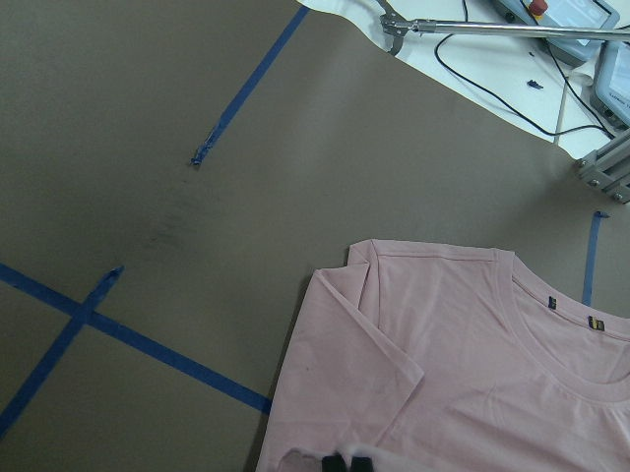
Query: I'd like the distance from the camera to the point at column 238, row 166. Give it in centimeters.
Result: 40.6
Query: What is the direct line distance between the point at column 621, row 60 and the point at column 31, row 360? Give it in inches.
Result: 38.8
